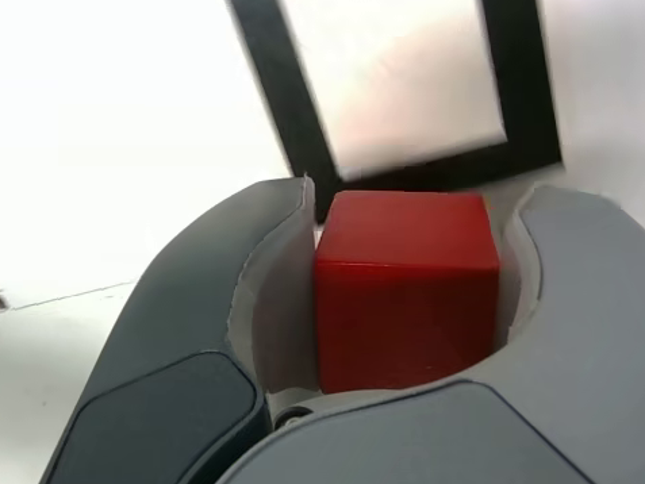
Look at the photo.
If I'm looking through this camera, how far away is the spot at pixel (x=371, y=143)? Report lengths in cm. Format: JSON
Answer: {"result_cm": 19.6}
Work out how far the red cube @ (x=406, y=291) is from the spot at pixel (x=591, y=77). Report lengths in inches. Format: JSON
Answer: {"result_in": 4.6}
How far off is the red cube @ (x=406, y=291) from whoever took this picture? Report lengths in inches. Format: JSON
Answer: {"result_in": 4.5}
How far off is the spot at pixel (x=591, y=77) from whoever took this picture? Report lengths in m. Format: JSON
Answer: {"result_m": 0.176}
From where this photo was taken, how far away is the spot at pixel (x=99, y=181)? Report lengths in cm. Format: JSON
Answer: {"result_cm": 21.7}
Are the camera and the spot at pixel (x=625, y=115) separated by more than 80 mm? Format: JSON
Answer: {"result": true}
